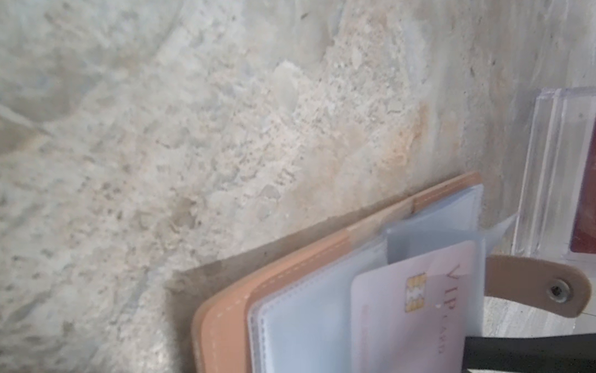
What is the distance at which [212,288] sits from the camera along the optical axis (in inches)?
3.04

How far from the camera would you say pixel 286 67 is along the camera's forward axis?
0.091 m

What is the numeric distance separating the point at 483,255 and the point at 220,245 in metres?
0.115

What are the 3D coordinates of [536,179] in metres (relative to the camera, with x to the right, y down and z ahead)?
(0.152, -0.001, 0.276)

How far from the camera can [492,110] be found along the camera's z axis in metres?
0.201

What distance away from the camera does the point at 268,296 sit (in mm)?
86

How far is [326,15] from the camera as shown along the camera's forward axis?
101 mm

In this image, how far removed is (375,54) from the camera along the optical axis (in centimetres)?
12.0

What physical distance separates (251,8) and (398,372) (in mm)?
114

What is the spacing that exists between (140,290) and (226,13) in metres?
0.054

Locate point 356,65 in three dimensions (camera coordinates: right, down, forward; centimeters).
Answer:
(1.5, -3.0, 11.3)

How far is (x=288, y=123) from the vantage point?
3.67 inches

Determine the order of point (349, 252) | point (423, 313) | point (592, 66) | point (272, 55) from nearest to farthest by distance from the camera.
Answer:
1. point (272, 55)
2. point (349, 252)
3. point (423, 313)
4. point (592, 66)

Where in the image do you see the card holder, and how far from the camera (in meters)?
[221, 347], 0.075 meters

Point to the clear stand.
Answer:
(547,175)

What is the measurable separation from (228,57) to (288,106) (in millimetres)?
20

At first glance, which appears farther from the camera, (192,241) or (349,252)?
(349,252)

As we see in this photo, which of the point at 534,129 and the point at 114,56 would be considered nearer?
the point at 114,56

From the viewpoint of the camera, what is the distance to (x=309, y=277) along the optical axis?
3.80 inches
